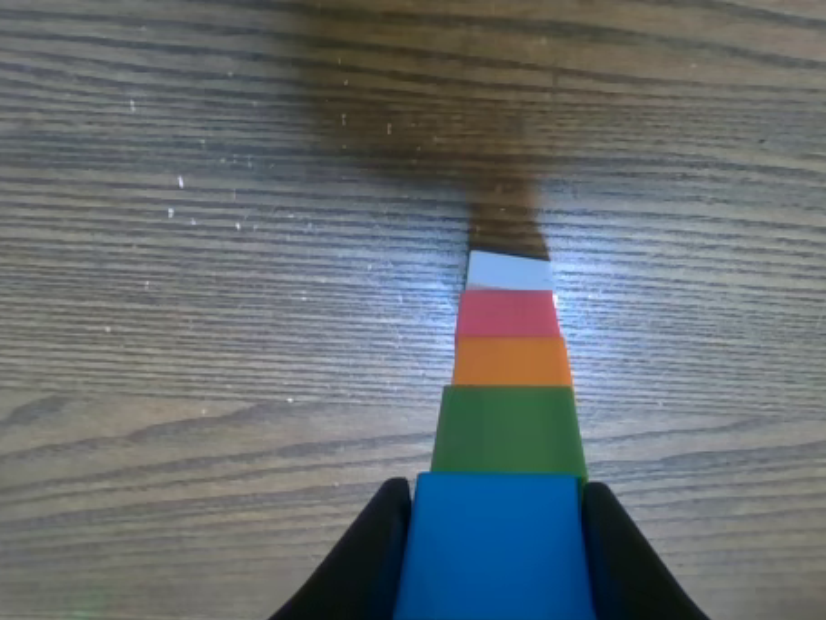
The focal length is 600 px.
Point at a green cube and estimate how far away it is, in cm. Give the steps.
Pixel: (508, 426)
Edge pixels: (440, 424), (579, 434)
Span in pixels = √((579 − 440)² + (434 − 424)²) = 139 px
True span ≈ 2.6 cm
Distance = focal length × true span ÷ span in pixels = 600 × 2.6 ÷ 139 = 11.2 cm
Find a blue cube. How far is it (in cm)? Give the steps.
Pixel: (497, 586)
Edge pixels: (404, 562), (585, 562)
Span in pixels = 585 − 404 = 181 px
True span ≈ 2.3 cm
Distance = focal length × true span ÷ span in pixels = 600 × 2.3 ÷ 181 = 7.6 cm
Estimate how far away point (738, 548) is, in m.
0.245
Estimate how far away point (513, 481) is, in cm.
8.9
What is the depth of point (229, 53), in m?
0.160
